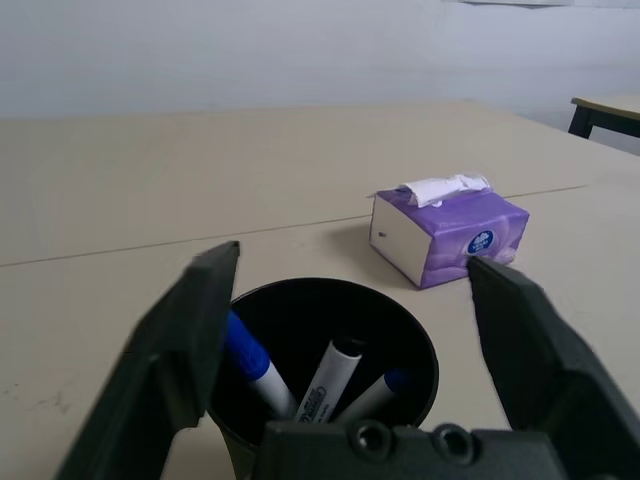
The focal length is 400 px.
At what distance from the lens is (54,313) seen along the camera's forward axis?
0.316m

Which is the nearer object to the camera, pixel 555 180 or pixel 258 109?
pixel 555 180

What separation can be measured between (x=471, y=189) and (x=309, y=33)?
0.952 m

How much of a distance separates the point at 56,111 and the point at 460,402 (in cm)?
112.0

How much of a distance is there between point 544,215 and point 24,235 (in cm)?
61.8

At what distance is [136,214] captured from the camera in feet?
1.530

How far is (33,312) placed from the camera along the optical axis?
31.6 cm

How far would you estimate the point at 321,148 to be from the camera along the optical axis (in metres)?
0.714

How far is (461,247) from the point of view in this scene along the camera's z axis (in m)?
0.353

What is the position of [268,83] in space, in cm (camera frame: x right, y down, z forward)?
(-15.1, -47.3, 116.1)

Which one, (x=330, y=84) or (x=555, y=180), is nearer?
(x=555, y=180)

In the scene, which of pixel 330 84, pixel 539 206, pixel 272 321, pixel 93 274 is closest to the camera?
pixel 272 321

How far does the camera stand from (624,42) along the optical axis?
1.692 metres

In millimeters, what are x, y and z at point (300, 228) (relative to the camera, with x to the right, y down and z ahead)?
(-22, -17, 454)

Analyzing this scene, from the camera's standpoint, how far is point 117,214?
1.524ft

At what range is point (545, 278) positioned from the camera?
391mm

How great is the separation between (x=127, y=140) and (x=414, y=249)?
59.2 centimetres
